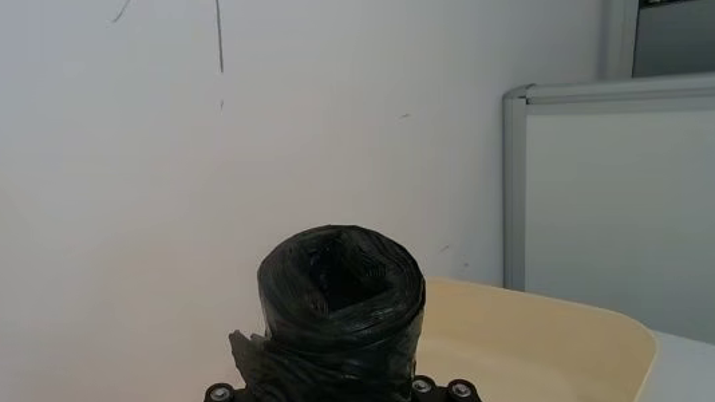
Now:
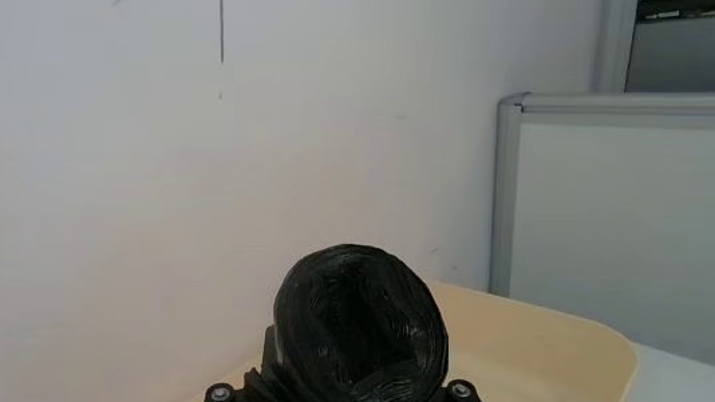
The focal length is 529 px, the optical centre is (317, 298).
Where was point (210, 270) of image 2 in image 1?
[221, 278]
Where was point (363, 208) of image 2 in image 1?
[370, 209]
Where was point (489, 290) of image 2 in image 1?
[502, 286]
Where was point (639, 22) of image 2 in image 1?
[642, 7]
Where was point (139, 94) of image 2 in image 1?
[143, 108]
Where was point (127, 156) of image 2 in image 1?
[134, 169]
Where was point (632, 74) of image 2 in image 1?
[638, 63]
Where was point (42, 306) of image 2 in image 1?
[57, 320]
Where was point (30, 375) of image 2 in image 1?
[48, 389]
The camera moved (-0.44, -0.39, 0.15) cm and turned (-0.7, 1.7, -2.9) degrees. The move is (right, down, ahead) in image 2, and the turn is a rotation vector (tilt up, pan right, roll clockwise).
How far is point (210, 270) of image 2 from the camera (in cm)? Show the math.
In image 1: (221, 278)
Lens distortion: small
With the camera's turn undone = (221, 278) rotated by (0.7, -1.7, 2.9) degrees = (206, 266)
Disparity in x = 206 − 210 = -4 px, too small to triangulate
Estimated depth ≈ 49.0 cm
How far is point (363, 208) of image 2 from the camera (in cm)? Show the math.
In image 1: (370, 209)
Lens distortion: small
With the camera's turn undone = (370, 209) rotated by (0.7, -1.7, 2.9) degrees = (359, 205)
Disparity in x = 359 − 363 = -4 px, too small to triangulate
Estimated depth ≈ 63.1 cm
